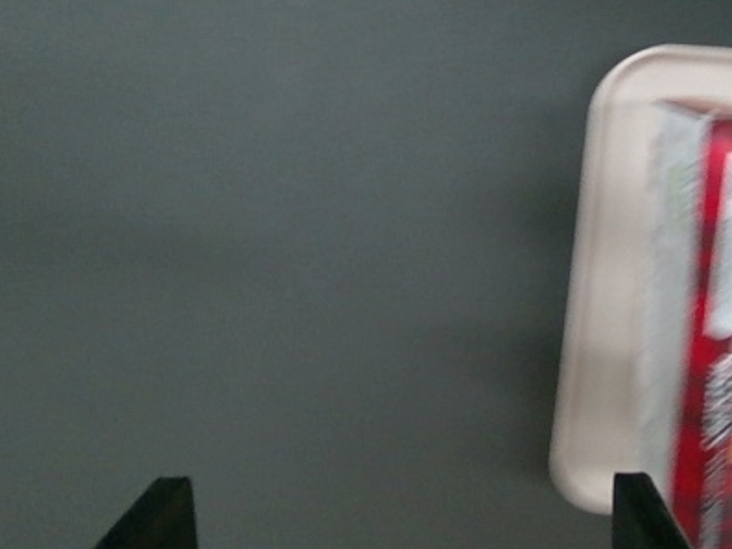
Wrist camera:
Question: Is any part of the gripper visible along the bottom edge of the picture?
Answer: Yes, two dark gripper tips show along the bottom edge.

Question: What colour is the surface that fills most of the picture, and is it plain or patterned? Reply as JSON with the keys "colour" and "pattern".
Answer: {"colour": "dark grey", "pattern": "plain"}

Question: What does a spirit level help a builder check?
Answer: A spirit level helps check whether a surface is perfectly horizontal or vertical.

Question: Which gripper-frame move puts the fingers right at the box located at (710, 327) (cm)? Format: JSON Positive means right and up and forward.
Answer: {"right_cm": 11.6, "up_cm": 0.2, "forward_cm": 12.3}

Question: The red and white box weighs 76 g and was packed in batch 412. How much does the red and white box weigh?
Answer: The red and white box weighs 76 g.

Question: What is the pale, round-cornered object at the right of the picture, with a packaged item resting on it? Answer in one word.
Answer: Tray

